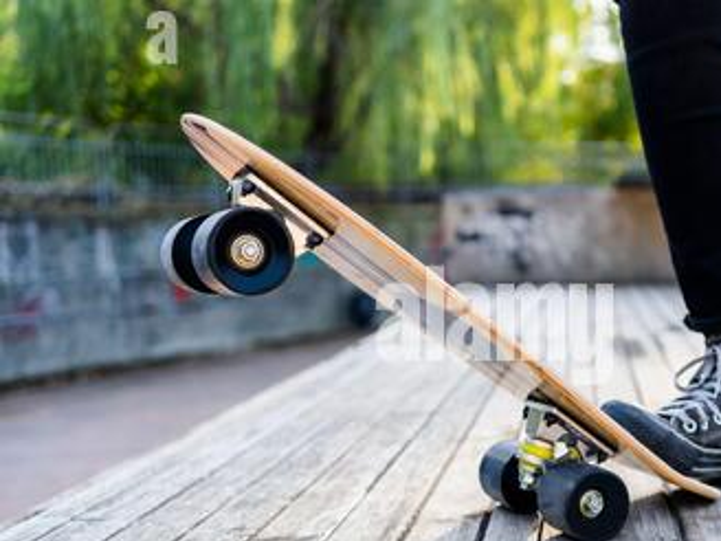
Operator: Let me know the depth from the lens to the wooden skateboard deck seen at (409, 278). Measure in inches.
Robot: 59.4
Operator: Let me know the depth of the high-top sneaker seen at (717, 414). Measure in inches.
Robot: 67.1
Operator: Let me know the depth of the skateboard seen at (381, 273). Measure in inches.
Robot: 60.1
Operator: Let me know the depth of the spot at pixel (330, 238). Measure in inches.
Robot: 59.5
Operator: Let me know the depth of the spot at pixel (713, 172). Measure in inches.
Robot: 64.5
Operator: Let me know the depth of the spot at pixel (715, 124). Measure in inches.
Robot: 64.0
